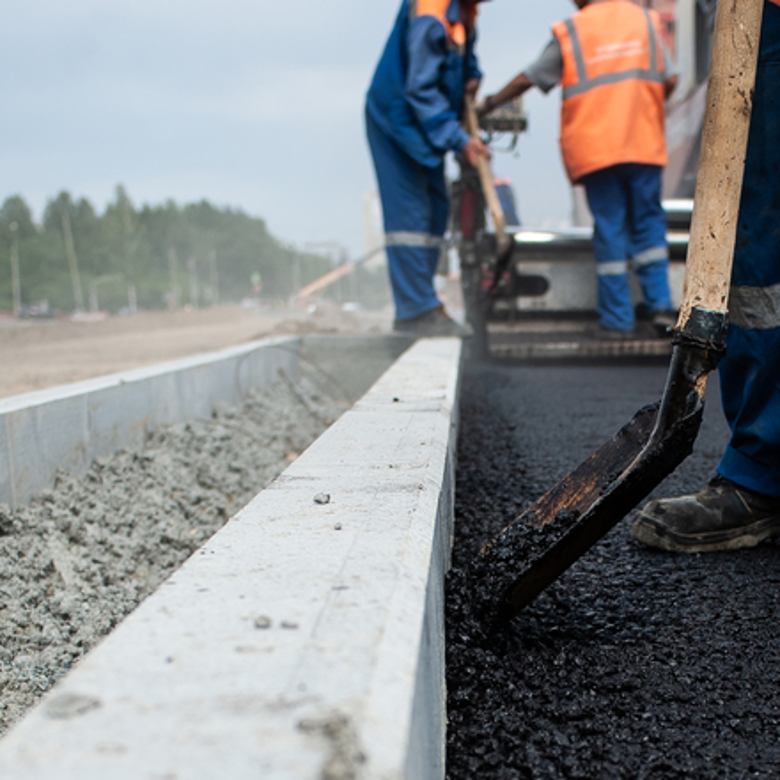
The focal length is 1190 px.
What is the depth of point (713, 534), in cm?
166.4
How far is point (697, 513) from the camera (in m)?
1.663
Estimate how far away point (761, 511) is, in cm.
169.1
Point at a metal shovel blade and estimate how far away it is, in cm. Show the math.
Position in the image: (577, 514)
Opposite edges: (470, 610), (699, 403)
Span in the image = sqrt((699 - 470)**2 + (610 - 403)**2) = 309 px
Physical span ~ 35.1 cm
Depth = focal length * physical span / span in the image = 1190 * 35.1 / 309 = 135.2 cm
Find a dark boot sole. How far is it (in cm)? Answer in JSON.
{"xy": [731, 536], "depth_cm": 167.3}
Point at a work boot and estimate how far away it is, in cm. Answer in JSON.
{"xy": [727, 520], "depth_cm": 166.9}
